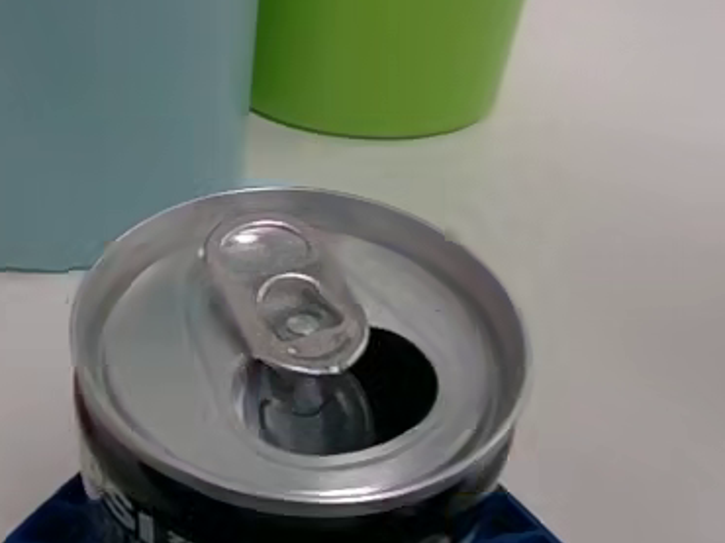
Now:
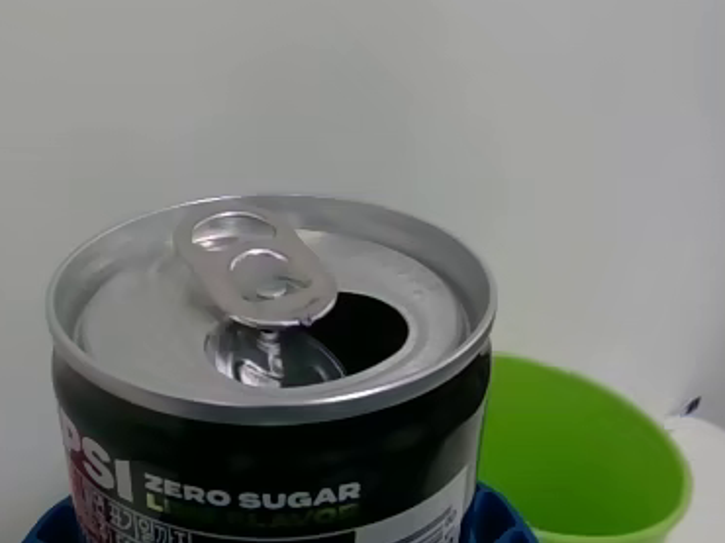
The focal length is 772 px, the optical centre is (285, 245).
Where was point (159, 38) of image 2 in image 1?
out of view
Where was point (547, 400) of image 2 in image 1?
out of view
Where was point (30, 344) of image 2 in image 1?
out of view
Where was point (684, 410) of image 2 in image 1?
out of view
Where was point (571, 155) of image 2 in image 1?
out of view
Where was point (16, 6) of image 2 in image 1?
out of view
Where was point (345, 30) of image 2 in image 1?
out of view
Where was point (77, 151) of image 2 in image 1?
out of view
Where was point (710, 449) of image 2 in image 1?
out of view
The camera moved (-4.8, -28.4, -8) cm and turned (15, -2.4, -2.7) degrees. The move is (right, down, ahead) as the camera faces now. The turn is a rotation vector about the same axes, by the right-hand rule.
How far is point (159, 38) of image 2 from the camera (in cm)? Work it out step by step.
Same point in image 1: out of view, so can't triangulate
Depth ≈ 31.1 cm
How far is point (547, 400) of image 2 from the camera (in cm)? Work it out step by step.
Same point in image 1: out of view, so can't triangulate
Depth ≈ 47.5 cm
